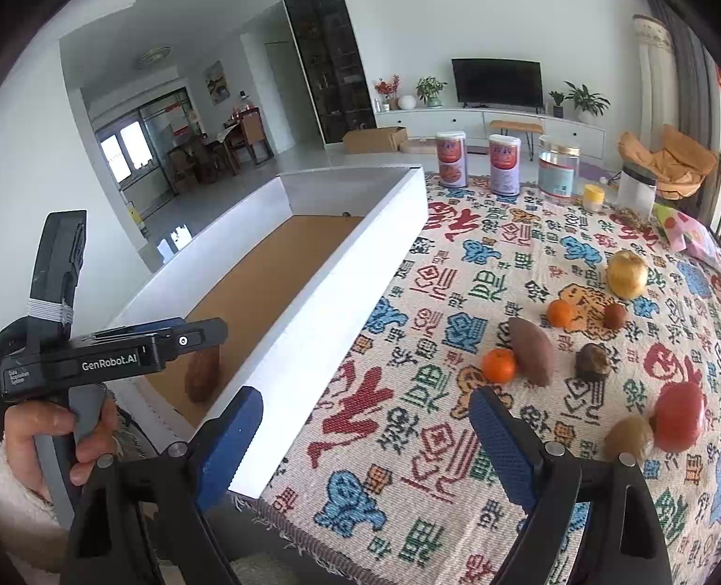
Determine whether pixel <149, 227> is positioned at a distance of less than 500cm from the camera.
yes
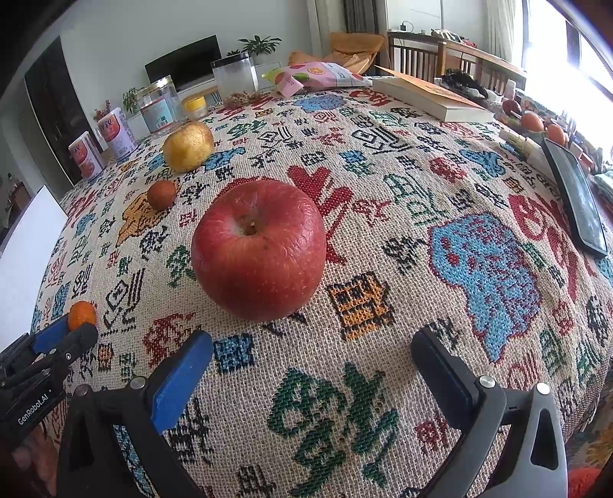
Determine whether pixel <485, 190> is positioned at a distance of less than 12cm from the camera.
no
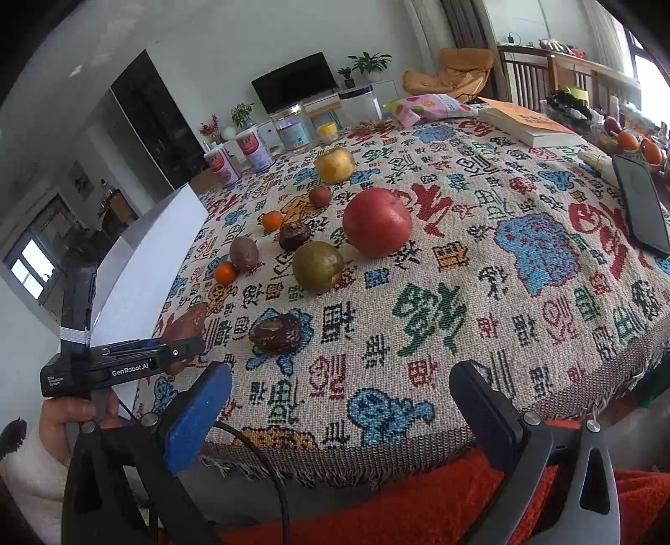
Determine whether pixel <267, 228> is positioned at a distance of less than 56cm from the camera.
yes
